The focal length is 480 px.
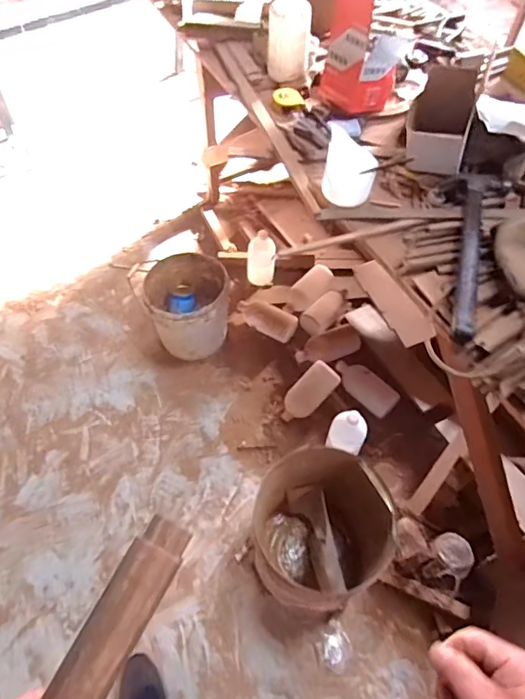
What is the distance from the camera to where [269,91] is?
3.689 ft

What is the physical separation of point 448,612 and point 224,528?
0.58 meters

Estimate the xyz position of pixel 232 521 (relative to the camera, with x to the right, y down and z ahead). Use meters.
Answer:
(-0.082, 0.466, 1.305)

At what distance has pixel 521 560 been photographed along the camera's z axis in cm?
97.5

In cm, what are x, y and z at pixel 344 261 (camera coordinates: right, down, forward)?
(31.0, -33.3, 183.0)

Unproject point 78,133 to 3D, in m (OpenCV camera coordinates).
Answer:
(-0.798, -0.937, 2.086)

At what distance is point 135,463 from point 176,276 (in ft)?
1.93

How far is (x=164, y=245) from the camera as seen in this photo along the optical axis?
182.8 centimetres

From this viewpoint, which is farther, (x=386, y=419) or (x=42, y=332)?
(x=42, y=332)

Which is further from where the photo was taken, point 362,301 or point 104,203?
point 104,203

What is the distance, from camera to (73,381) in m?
1.54

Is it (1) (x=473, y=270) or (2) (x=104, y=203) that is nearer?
(1) (x=473, y=270)

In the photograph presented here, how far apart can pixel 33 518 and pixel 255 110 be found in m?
1.18

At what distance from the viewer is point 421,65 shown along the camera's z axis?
1.20 metres

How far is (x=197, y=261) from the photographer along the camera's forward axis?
1505mm

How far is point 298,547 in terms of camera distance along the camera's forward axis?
4.067ft

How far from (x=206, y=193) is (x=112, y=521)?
1.27 metres

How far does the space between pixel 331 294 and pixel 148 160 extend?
109.9 centimetres

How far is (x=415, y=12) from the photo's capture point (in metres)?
1.36

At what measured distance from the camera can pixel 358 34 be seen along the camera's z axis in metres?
0.96

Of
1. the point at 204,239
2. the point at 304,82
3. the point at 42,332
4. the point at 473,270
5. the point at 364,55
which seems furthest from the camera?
the point at 204,239

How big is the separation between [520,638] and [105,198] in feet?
6.69

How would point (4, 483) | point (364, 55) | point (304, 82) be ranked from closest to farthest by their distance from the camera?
point (364, 55) → point (304, 82) → point (4, 483)
